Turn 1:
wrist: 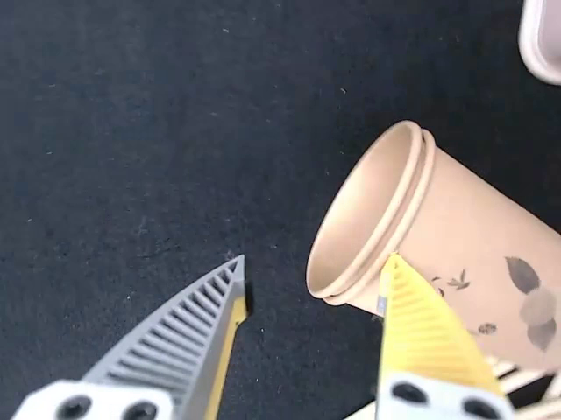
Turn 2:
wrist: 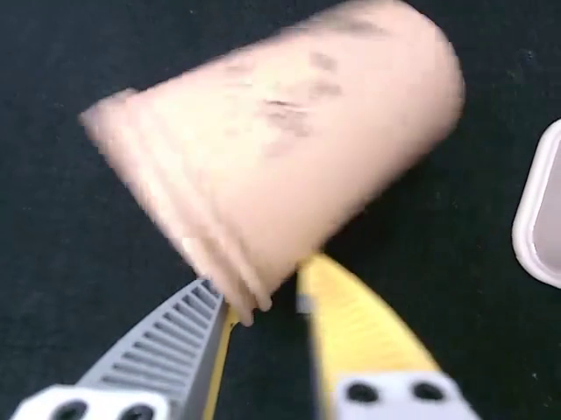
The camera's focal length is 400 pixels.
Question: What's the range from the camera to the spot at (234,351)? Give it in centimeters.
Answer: 14.7

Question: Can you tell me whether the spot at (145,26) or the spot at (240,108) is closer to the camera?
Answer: spot at (240,108)

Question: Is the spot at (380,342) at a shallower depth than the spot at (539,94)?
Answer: Yes

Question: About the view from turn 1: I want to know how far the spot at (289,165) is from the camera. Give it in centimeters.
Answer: 18.2

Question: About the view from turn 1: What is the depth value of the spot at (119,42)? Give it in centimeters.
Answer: 18.2

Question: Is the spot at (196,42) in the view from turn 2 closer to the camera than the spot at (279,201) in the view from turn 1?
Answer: Yes

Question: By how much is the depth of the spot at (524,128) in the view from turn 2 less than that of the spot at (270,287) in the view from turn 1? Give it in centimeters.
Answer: 2.9

